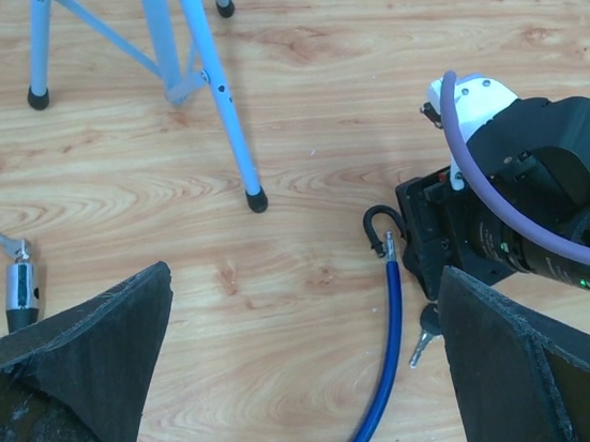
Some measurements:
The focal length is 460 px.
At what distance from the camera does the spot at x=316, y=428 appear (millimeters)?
~394 millimeters
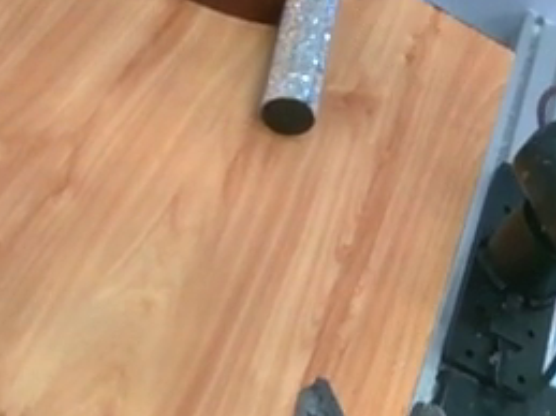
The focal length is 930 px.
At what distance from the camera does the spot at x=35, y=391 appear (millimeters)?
~501 millimeters
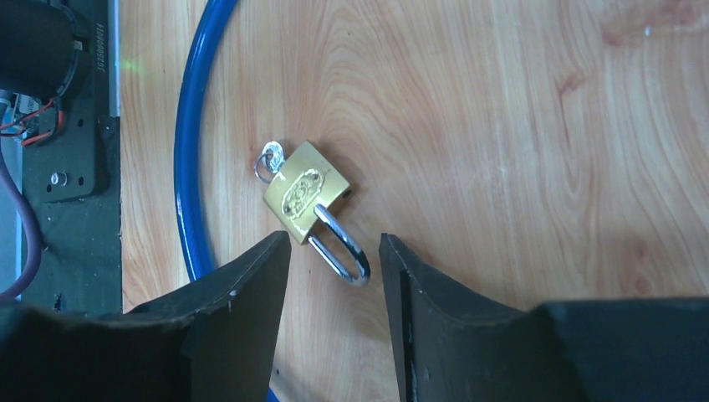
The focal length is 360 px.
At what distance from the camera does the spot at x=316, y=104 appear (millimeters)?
~172 millimeters
